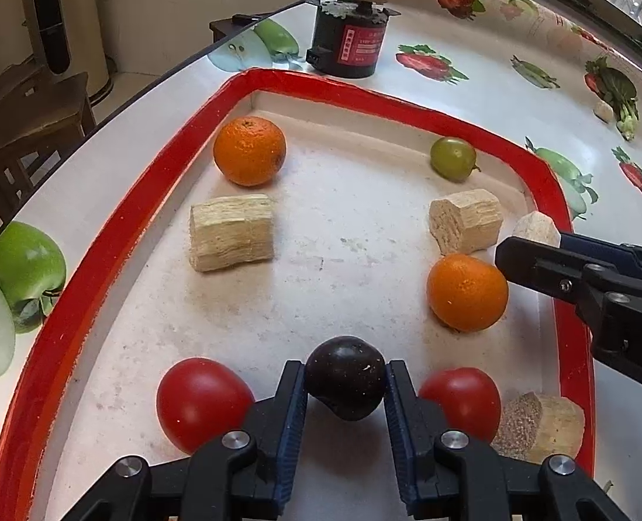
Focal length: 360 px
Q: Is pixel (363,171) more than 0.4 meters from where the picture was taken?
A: no
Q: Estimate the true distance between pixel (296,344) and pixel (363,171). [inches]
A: approx 4.2 inches
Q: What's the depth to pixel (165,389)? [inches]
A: 3.8 inches.
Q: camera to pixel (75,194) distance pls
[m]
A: 0.148 meters.
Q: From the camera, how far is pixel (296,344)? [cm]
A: Roughly 13.7 centimeters.
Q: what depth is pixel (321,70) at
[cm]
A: 26.7 centimeters.
